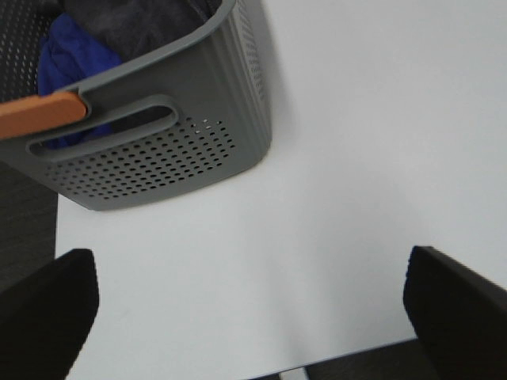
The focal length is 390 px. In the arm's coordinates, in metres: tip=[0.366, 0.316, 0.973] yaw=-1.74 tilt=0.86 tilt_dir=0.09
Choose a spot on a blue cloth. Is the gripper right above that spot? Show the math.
Blue cloth: pixel (73, 55)
Going straight down, the gripper lands at: (326, 335)
Gap right in the picture ~ -0.245 m
Gap up in the picture ~ 0.280 m
Picture right, in the arm's axes = (cos(yaw), sin(yaw)) = (cos(-1.74), sin(-1.74)) = (-0.168, -0.986)
Picture up, in the arm's axes = (-sin(yaw), cos(yaw)) = (0.986, -0.168)
Move = gap right * picture right + gap up * picture up = -0.245 * (-0.168, -0.986) + 0.280 * (0.986, -0.168) = (0.317, 0.195) m
Target = tip + move = (0.366, 0.316) + (0.317, 0.195) = (0.683, 0.511) m
Distance to move = sqrt(0.317**2 + 0.195**2) = 0.372 m
Lined up (within 0.02 m)? 0.372 >= 0.02, so no
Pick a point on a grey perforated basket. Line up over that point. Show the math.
Grey perforated basket: pixel (214, 134)
Going straight down, the gripper lands at: (326, 335)
Gap right in the picture ~ -0.079 m
Gap up in the picture ~ 0.160 m
Picture right, in the arm's axes = (cos(yaw), sin(yaw)) = (cos(-1.74), sin(-1.74)) = (-0.168, -0.986)
Picture up, in the arm's axes = (-sin(yaw), cos(yaw)) = (0.986, -0.168)
Move = gap right * picture right + gap up * picture up = -0.079 * (-0.168, -0.986) + 0.160 * (0.986, -0.168) = (0.171, 0.051) m
Target = tip + move = (0.366, 0.316) + (0.171, 0.051) = (0.537, 0.367) m
Distance to move = sqrt(0.171**2 + 0.051**2) = 0.178 m
Lined up already (within 0.02 m)? 0.178 >= 0.02, so no
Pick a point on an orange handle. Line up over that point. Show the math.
Orange handle: pixel (36, 114)
Going straight down, the gripper lands at: (326, 335)
Gap right in the picture ~ -0.168 m
Gap up in the picture ~ 0.128 m
Picture right, in the arm's axes = (cos(yaw), sin(yaw)) = (cos(-1.74), sin(-1.74)) = (-0.168, -0.986)
Picture up, in the arm's axes = (-sin(yaw), cos(yaw)) = (0.986, -0.168)
Move = gap right * picture right + gap up * picture up = -0.168 * (-0.168, -0.986) + 0.128 * (0.986, -0.168) = (0.154, 0.144) m
Target = tip + move = (0.366, 0.316) + (0.154, 0.144) = (0.520, 0.460) m
Distance to move = sqrt(0.154**2 + 0.144**2) = 0.211 m
Lined up already (within 0.02 m)? 0.211 >= 0.02, so no
